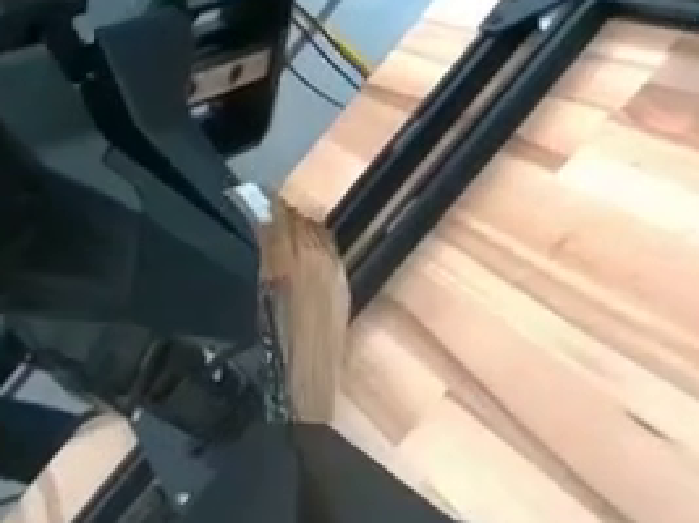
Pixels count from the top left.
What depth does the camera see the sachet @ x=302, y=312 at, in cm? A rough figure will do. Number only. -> 12
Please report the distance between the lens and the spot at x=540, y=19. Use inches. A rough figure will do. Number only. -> 24
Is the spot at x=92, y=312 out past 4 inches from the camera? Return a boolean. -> True
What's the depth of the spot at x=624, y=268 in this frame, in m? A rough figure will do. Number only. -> 0.47
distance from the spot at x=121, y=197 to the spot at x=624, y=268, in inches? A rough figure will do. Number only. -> 14
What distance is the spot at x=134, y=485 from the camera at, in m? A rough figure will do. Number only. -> 0.59
